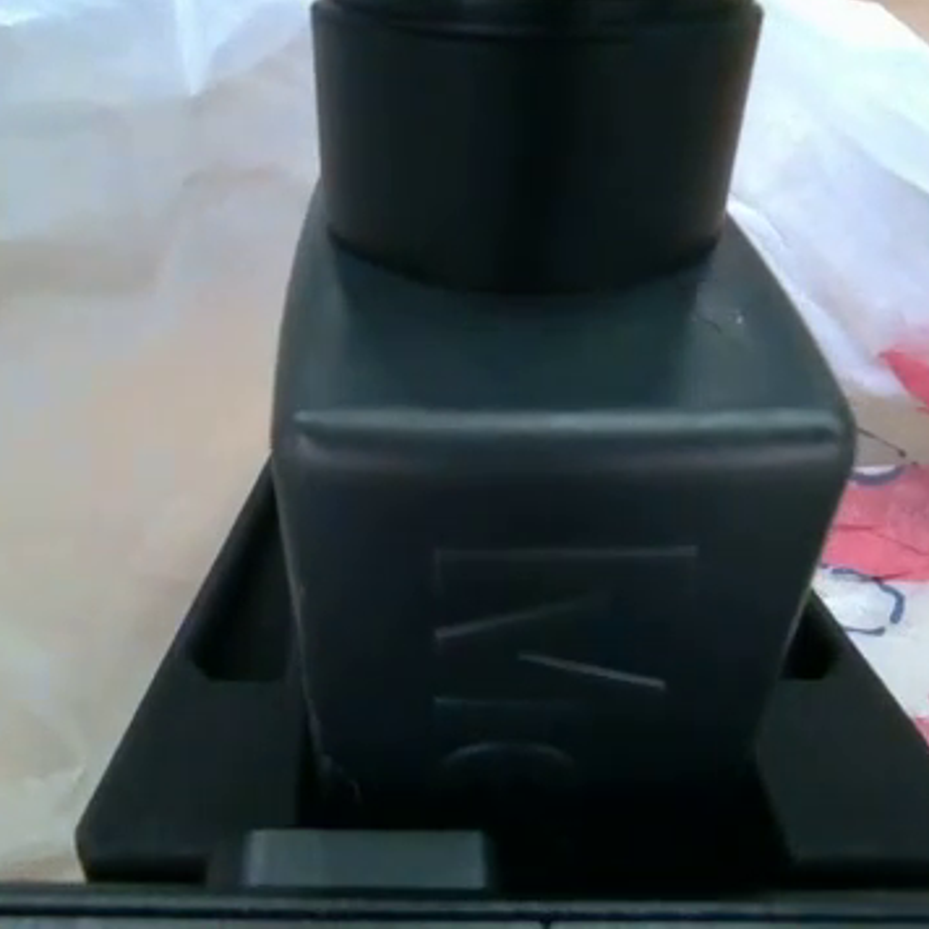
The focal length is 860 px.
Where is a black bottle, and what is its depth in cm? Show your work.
Position in the image: (567, 424)
Endpoints: (277, 404), (844, 404)
Apparent size = 844 - 277 = 567 px
Physical size ≈ 3.6 cm
Distance from the camera = focal length × physical size / apparent size = 860 × 3.6 / 567 = 5.5 cm
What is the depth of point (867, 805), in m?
0.069
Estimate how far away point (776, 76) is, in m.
0.174
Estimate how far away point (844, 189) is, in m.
0.177
